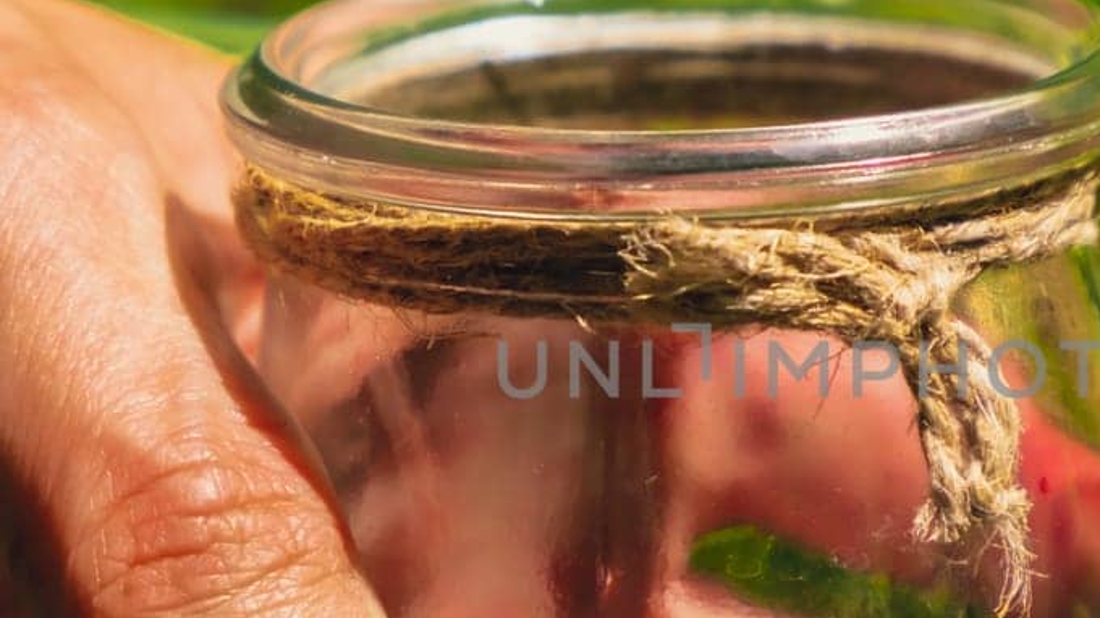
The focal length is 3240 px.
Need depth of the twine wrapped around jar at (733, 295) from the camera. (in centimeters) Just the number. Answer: 23.2
